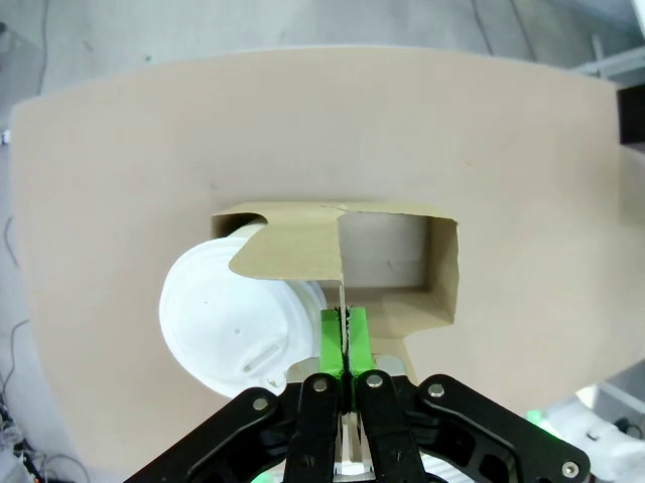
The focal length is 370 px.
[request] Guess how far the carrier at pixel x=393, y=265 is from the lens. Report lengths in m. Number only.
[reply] 0.468
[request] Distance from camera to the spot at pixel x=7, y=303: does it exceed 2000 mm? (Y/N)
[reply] N
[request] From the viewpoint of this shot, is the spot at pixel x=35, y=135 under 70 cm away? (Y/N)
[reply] Y
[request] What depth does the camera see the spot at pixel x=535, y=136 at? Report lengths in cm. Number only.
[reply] 47.5
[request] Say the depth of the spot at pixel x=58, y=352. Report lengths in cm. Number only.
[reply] 42.4
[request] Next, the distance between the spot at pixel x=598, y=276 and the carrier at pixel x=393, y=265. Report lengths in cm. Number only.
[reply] 40.2
